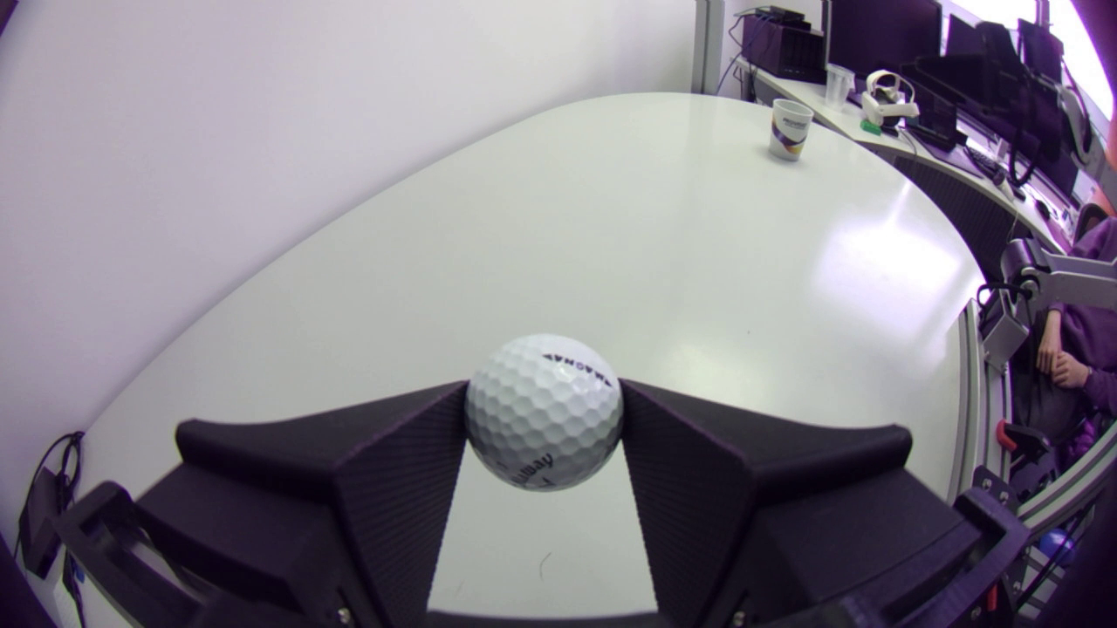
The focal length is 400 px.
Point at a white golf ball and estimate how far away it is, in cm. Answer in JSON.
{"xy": [544, 410], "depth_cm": 10.8}
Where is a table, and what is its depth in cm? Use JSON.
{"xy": [663, 261], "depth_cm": 44.3}
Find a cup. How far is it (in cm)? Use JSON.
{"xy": [791, 129], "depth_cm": 56.8}
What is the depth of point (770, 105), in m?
1.19
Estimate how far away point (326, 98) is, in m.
0.48
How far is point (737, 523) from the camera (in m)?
0.05
